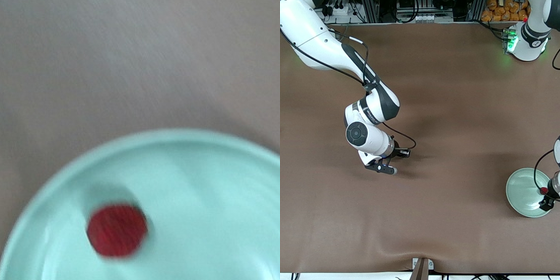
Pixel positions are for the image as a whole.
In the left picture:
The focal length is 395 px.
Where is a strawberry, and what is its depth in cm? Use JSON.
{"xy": [118, 230], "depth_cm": 19.9}
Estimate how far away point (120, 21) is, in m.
0.22
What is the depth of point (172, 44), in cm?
22.0
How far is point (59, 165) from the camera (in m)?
0.23
